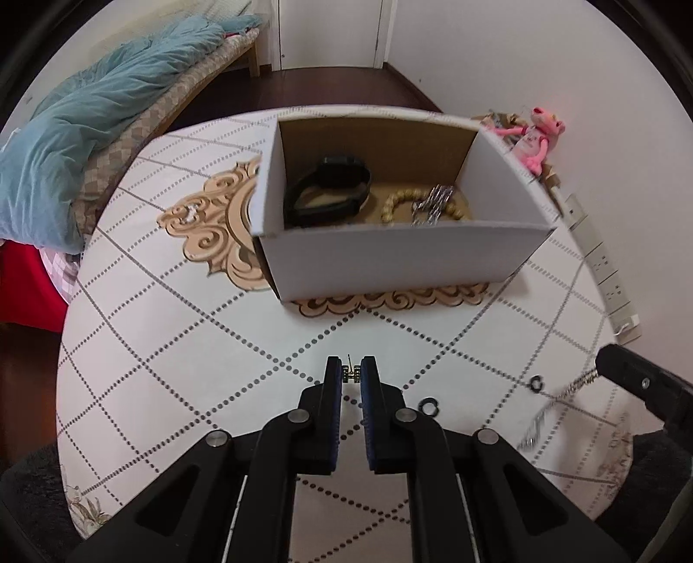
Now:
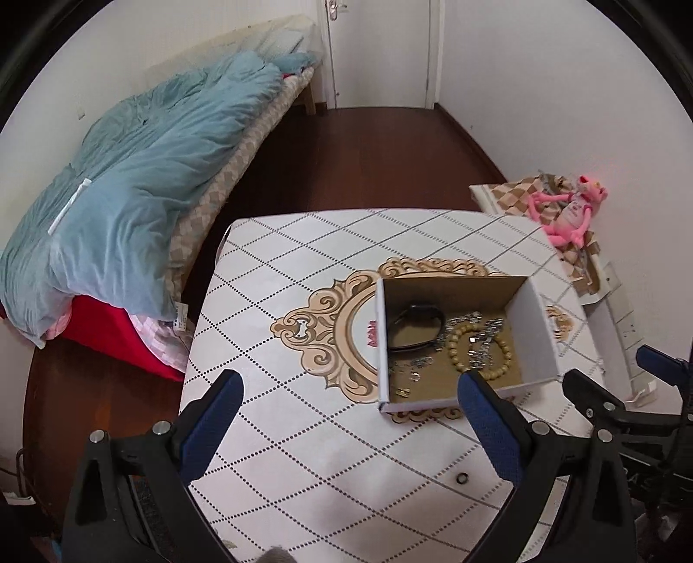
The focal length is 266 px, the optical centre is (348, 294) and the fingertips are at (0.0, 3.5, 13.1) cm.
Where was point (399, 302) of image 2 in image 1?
[305, 157]
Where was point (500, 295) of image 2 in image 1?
[445, 156]
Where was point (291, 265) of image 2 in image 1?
[193, 160]
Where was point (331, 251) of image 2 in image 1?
[240, 141]
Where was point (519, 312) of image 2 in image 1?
[475, 172]
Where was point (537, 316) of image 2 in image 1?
[498, 167]
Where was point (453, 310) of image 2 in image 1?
[384, 180]
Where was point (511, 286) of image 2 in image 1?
[458, 141]
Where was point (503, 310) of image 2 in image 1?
[454, 184]
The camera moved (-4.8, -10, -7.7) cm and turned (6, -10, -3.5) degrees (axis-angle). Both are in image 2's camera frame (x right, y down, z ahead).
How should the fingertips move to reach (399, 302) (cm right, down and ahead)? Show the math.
Same point in image 1: (305, 157)
Lens distortion: too large to triangulate
Estimated depth ≈ 28.9 cm
Right of the camera = (x - centre x) * depth / focal length = (399 - 348) * 28.9 / 266 = 5.5 cm
Down from the camera = (y - centre y) * depth / focal length = (302 - 294) * 28.9 / 266 = 0.9 cm
Offset = (right, down, depth) - fingertips = (5.5, 0.9, 28.9) - (0.0, 3.5, 13.1) = (5.5, -2.6, 15.8) cm
If I closed now, would that point be between the fingertips? no
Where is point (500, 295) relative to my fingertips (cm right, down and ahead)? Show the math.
Same point in image 1: (445, 156)
Lens distortion: too large to triangulate
Estimated depth ≈ 27.9 cm
Right of the camera ≈ 17.9 cm
Down from the camera ≈ 0.1 cm
Offset = (right, down, depth) - fingertips = (17.9, 0.1, 27.9) - (0.0, 3.5, 13.1) = (17.9, -3.4, 14.8) cm
If I closed now, would that point be between the fingertips? no
